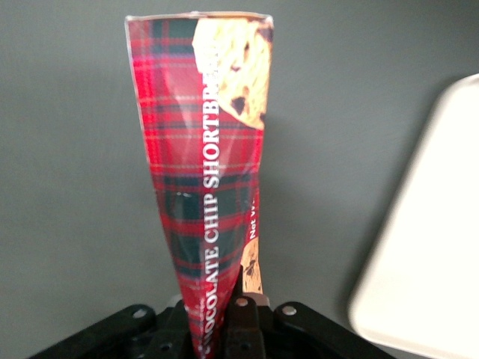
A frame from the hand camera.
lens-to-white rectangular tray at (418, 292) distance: 0.287 meters
